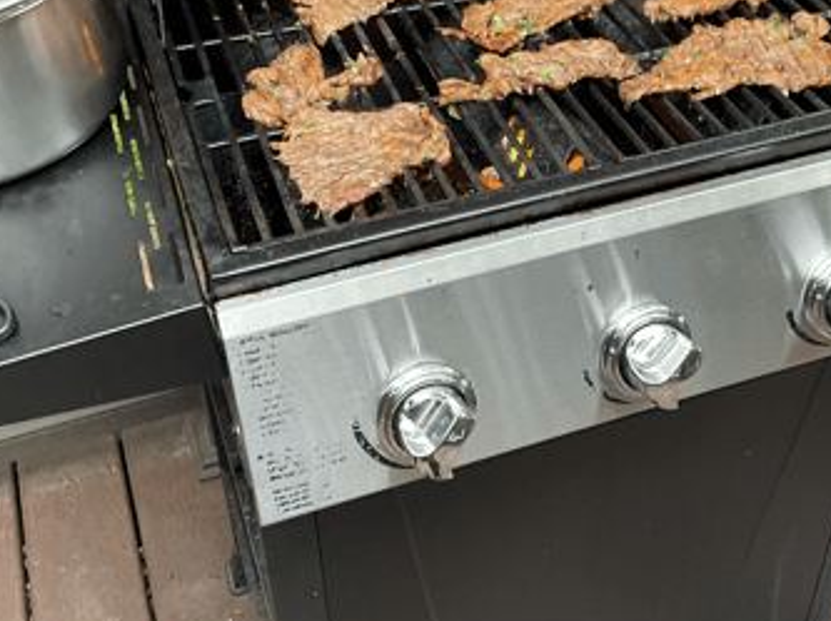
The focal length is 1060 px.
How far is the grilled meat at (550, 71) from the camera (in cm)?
119.1
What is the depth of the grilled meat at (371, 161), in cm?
106.9
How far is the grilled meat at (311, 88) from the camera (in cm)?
117.4
